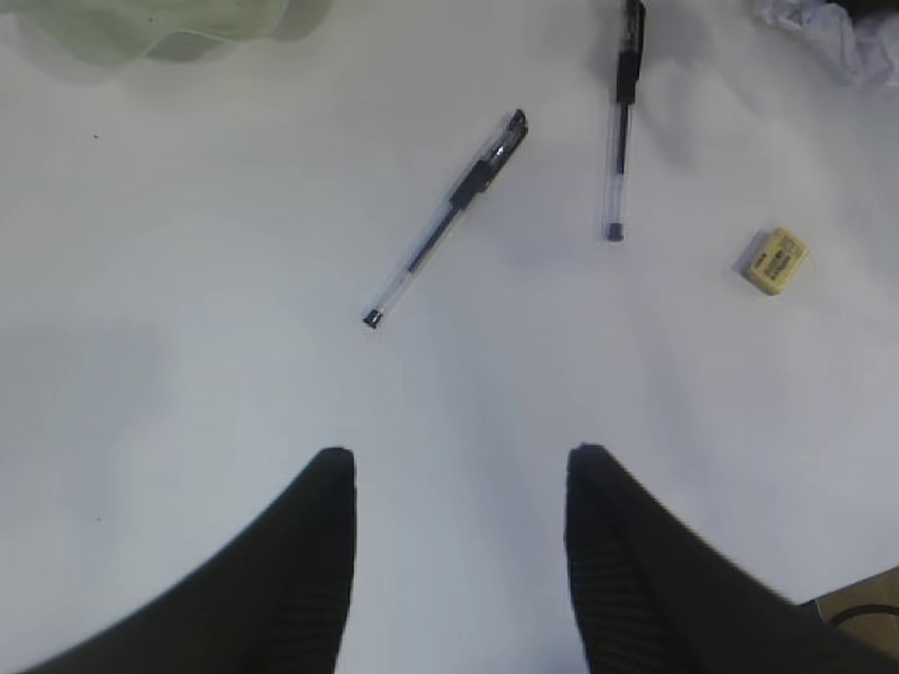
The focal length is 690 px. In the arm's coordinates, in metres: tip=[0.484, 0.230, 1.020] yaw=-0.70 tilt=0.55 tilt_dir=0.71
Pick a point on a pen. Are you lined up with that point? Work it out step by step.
Pen: pixel (479, 179)
Going straight down, the gripper lands at: (410, 455)
Error right in the picture ≈ 0.035 m
Error up in the picture ≈ 0.152 m
Picture right, in the arm's axes = (cos(yaw), sin(yaw)) = (cos(-0.70), sin(-0.70)) = (0.765, -0.644)
Picture up, in the arm's axes = (-sin(yaw), cos(yaw)) = (0.644, 0.765)
Move = error right * picture right + error up * picture up = 0.035 * (0.765, -0.644) + 0.152 * (0.644, 0.765) = (0.125, 0.094) m
Target = tip + move = (0.484, 0.230) + (0.125, 0.094) = (0.609, 0.324) m
Length of the move = sqrt(0.125^2 + 0.094^2) = 0.156 m
Lined up (within 0.02 m)? 0.156 >= 0.02, so no
